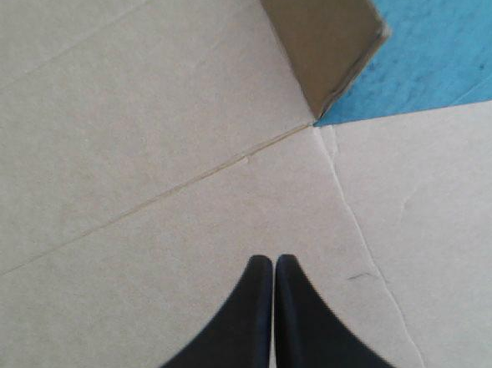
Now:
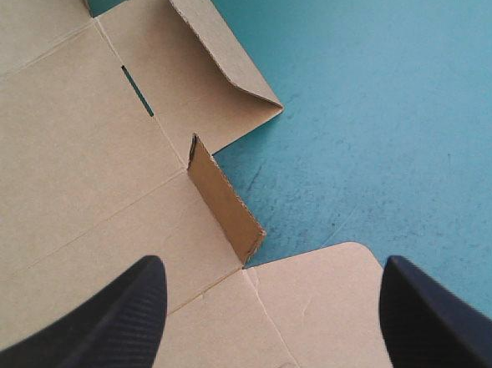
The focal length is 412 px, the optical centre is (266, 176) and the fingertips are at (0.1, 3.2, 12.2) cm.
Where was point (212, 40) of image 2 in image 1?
out of view
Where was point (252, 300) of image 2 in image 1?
[324, 176]
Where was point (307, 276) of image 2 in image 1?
[420, 150]
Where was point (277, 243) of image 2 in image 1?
[377, 90]
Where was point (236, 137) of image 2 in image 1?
out of view
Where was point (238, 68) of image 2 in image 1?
out of view
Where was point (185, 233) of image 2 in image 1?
[227, 58]
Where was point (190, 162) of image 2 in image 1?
out of view
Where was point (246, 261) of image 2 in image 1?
[323, 113]
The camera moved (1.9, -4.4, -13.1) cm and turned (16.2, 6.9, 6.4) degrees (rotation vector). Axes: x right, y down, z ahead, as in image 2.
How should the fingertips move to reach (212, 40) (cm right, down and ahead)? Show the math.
Same point in image 1: out of view, so can't triangulate
Estimated depth: about 34.0 cm
Right of the camera = (x - centre x) * depth / focal length = (212 - 266) * 34.0 / 412 = -4.5 cm
Down from the camera = (y - centre y) * depth / focal length = (40 - 176) * 34.0 / 412 = -11.2 cm
From the fingertips = (right, down, depth) - fingertips = (-4.5, -11.2, 34.0) - (0.1, 3.2, 12.2) = (-4.6, -14.4, 21.8) cm
Between the fingers? no
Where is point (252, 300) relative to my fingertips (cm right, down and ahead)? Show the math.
Same point in image 1: (324, 176)
Lens distortion: small
Corrected for the turn = (324, 176) rotated by (-16.2, -6.9, -6.4) degrees = (281, 291)
Shift in x = 281 - 252 = 29 px
Pixels from centre = 281 - 266 = 15 px
Depth = (focal length * move right - pixels from centre * move ahead) / shift = (412 * 1.9 - 15 * (-13.1)) / 29 = (782.8 - (-196.5)) / 29 = 979.3 / 29 = 33.8 cm
Right of the camera = (x - centre x) * depth / focal length = (252 - 266) * 33.8 / 412 = -1.1 cm
Down from the camera = (y - centre y) * depth / focal length = (300 - 176) * 33.8 / 412 = 10.2 cm
From the fingertips = (right, down, depth) - fingertips = (-1.1, 10.2, 33.8) - (0.1, 3.2, 12.2) = (-1.2, 7.0, 21.6) cm
Between the fingers? no
